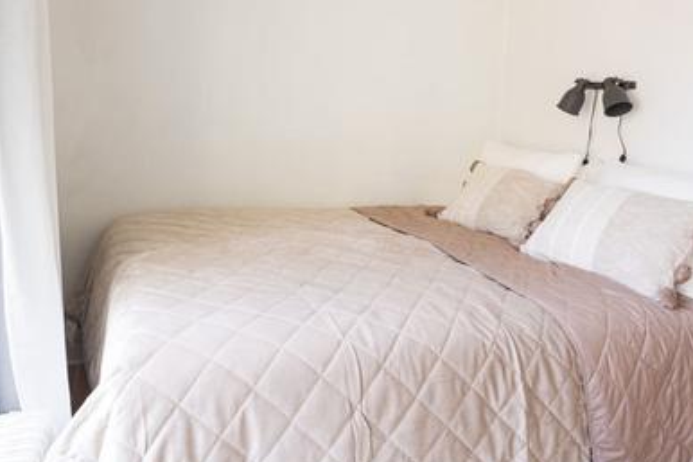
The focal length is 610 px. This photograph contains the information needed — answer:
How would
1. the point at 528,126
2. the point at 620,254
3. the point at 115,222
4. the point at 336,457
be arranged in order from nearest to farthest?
the point at 336,457, the point at 620,254, the point at 115,222, the point at 528,126

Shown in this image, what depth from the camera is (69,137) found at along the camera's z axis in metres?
2.61

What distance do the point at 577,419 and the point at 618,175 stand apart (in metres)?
1.16

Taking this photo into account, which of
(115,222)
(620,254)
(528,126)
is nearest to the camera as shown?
(620,254)

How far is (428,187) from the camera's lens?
10.9ft

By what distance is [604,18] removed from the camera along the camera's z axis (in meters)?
2.58

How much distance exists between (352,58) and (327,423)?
2.10m

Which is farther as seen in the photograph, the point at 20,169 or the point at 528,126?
the point at 528,126

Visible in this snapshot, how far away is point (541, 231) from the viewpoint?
2.27 metres

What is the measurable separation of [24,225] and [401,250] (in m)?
1.21

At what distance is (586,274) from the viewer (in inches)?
78.9

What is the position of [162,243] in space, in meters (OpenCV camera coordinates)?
(-0.64, 0.04, 2.14)

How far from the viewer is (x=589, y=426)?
1580 millimetres

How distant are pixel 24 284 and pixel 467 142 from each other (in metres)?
2.42

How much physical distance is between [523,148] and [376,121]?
0.75 m

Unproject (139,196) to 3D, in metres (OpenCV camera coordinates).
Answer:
(-0.94, -0.16, 2.77)

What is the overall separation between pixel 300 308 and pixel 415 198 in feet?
6.04

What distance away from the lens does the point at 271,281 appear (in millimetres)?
1786

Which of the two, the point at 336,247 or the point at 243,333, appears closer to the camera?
the point at 243,333

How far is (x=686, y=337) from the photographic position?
169 cm

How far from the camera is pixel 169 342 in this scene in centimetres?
135

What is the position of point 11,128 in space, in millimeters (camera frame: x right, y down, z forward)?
(-769, -236, 1386)

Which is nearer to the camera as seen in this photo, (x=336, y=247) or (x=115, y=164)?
(x=336, y=247)
